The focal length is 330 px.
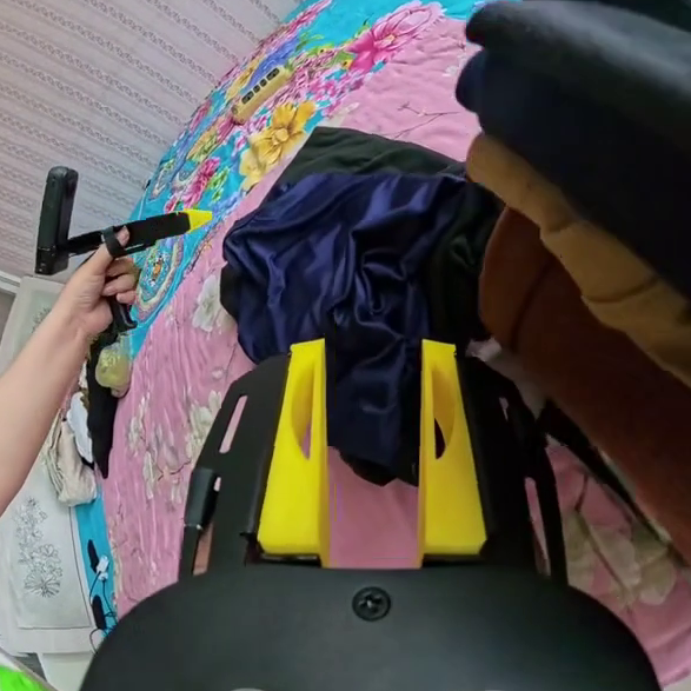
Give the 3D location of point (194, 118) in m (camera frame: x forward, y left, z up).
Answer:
(1.255, 0.723, 1.055)

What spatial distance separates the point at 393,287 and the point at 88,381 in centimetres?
121.2

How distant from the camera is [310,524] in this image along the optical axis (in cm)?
6.3

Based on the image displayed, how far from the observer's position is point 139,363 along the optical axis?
822 millimetres

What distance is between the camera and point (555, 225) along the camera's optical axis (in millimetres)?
67

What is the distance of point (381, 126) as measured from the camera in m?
0.416

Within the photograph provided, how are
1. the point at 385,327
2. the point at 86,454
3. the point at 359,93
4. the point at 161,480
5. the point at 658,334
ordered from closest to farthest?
the point at 658,334 → the point at 385,327 → the point at 359,93 → the point at 161,480 → the point at 86,454

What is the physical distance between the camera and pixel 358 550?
29.5 cm

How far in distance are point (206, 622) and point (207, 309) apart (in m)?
0.605

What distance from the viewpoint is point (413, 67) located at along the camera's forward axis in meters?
0.421

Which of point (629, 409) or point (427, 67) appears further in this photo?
point (427, 67)

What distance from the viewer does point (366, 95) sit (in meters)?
0.475

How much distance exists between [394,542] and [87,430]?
3.857 feet

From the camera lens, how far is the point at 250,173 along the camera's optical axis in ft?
2.143

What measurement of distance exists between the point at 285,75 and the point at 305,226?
27.17 inches

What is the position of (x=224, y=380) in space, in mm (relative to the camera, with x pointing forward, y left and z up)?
(504, 192, -55)

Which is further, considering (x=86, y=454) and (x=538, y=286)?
(x=86, y=454)

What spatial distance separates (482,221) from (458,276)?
1.39 inches

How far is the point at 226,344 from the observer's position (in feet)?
1.704

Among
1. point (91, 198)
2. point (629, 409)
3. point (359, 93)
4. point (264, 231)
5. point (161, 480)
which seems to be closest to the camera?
point (629, 409)

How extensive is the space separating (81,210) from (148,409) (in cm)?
157.4

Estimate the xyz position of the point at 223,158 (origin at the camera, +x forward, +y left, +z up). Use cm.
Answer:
(79.1, 34.1, 50.7)

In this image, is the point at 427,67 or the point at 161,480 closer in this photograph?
the point at 427,67
